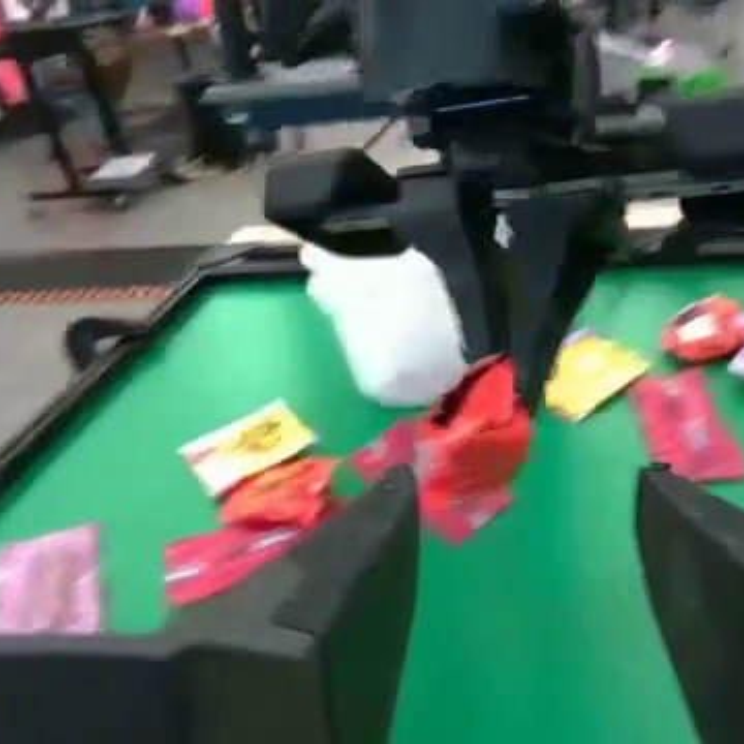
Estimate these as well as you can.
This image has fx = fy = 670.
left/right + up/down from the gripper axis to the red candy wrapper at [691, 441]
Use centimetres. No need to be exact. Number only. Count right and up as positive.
[13, -13]
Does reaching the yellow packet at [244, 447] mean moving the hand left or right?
left
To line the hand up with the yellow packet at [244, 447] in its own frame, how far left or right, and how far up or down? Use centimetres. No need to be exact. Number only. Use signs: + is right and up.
[-17, -15]
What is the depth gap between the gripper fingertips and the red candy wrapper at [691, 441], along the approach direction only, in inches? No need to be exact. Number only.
12
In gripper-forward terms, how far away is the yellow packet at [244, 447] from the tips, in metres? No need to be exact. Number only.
0.33
